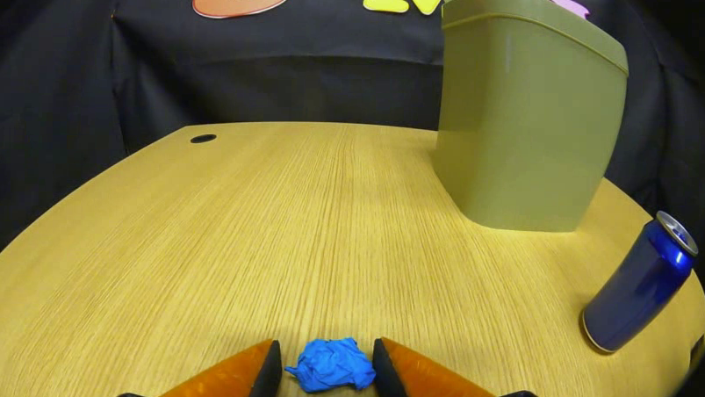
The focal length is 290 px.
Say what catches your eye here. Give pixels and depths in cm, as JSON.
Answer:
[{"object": "counter", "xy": [263, 235], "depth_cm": 23.0}, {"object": "crumpled paper", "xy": [331, 363], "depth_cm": 11.9}]

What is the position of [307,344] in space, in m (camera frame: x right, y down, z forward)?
(-0.023, 0.088, 0.130)

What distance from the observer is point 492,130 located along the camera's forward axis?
222 mm

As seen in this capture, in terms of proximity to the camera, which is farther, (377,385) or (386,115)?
(386,115)

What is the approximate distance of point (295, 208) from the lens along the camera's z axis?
0.896 feet

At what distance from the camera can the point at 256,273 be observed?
0.188 metres

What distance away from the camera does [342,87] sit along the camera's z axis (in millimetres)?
614

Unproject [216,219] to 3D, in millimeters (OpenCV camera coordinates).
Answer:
(-131, 20, 248)

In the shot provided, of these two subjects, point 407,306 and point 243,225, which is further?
point 243,225

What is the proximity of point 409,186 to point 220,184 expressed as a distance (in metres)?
0.230

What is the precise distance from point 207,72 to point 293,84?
223 millimetres

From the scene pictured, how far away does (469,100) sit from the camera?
249mm

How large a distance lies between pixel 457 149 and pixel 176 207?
31.5 centimetres

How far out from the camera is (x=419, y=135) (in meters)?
0.561

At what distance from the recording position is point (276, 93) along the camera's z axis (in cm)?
61.0

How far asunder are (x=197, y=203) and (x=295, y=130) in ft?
1.044

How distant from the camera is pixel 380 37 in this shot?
56.3 centimetres
